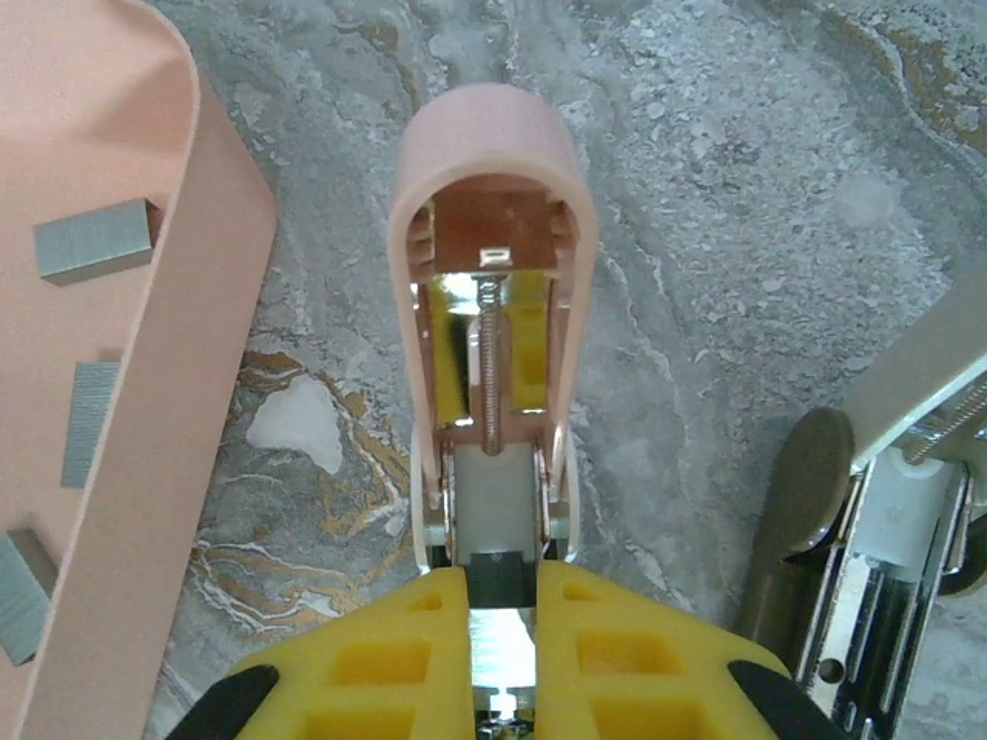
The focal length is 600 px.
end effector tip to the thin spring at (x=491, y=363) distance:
3.9 centimetres.
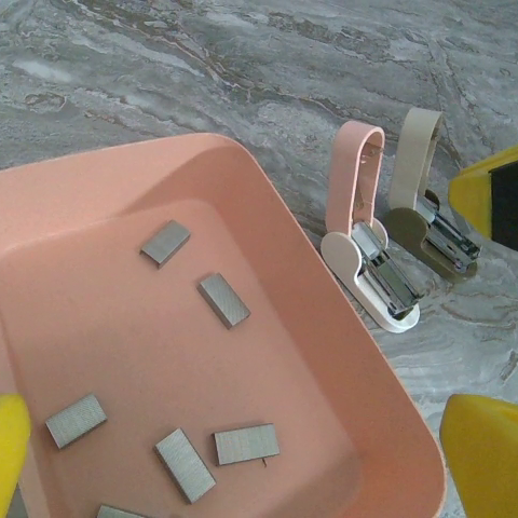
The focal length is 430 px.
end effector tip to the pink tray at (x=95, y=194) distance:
13.5 centimetres.
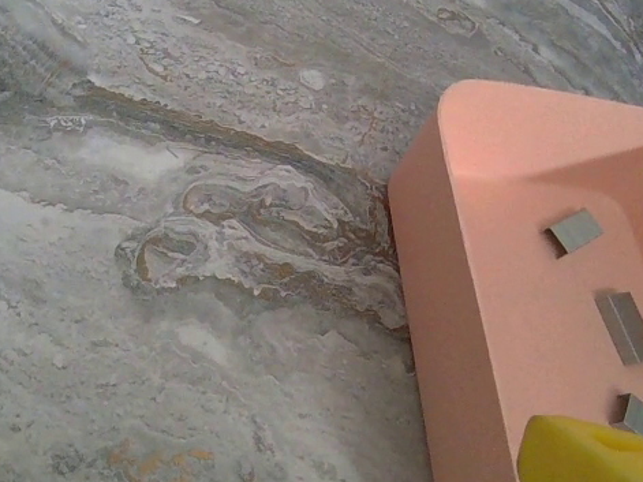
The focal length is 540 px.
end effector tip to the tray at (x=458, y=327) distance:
7.7 centimetres.
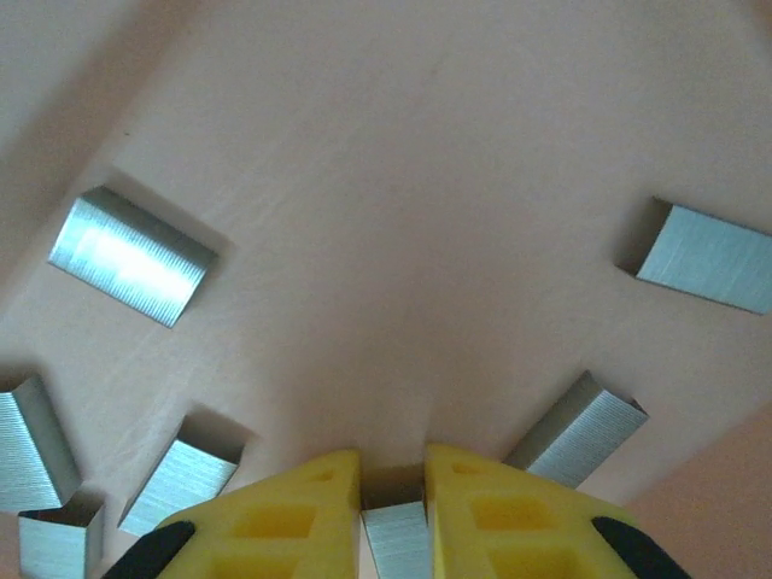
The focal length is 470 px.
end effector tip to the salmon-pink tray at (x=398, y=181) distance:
5.6 centimetres.
